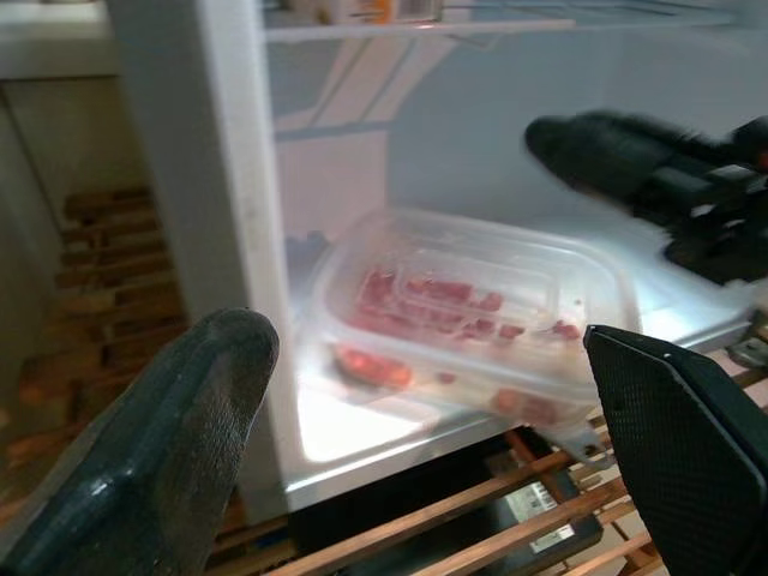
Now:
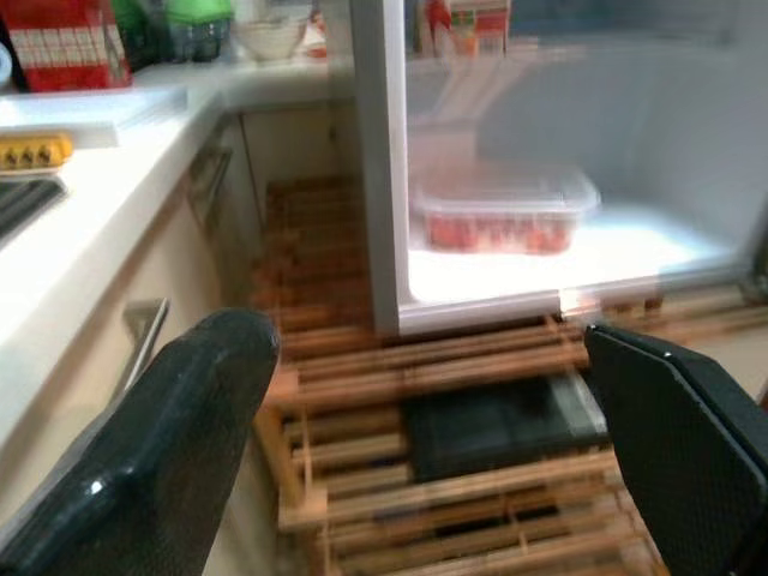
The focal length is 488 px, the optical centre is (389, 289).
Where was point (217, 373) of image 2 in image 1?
on the gripper
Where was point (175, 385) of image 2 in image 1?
on the gripper
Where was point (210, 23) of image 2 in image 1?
out of view
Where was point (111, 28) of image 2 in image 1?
out of view
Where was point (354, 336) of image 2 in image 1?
hidden
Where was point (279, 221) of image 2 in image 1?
[83, 268]
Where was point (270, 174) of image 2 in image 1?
[72, 182]
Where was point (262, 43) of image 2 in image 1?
out of view
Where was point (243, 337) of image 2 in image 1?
on the gripper
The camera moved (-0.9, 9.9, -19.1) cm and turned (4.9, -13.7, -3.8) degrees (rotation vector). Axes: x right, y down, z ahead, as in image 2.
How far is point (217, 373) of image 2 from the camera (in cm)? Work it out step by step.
Match in image 1: it moves with the camera, so can't triangulate
Depth ≈ 6.9 cm
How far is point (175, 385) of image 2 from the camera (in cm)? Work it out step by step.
Match in image 1: it moves with the camera, so can't triangulate
Depth ≈ 6.3 cm
